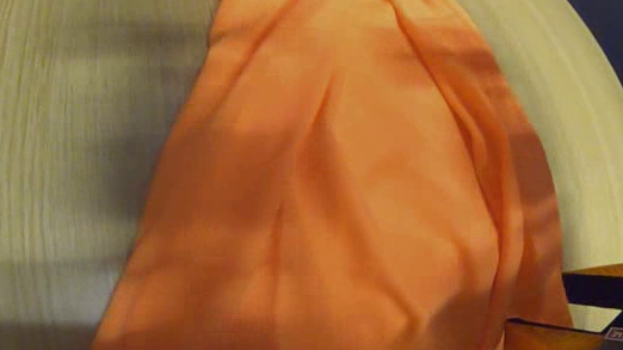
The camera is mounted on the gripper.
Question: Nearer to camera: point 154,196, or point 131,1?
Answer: point 154,196

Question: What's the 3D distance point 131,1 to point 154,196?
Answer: 13.2 cm

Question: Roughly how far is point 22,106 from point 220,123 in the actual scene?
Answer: 9.6 cm

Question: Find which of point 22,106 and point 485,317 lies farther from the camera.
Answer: point 485,317

